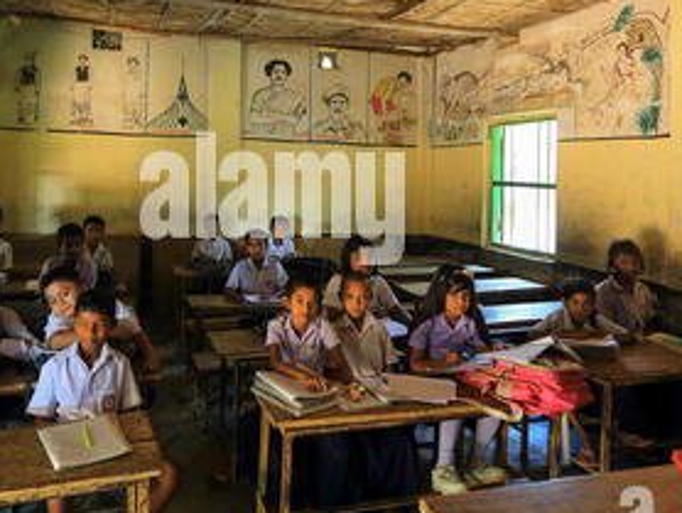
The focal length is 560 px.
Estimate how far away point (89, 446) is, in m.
1.837
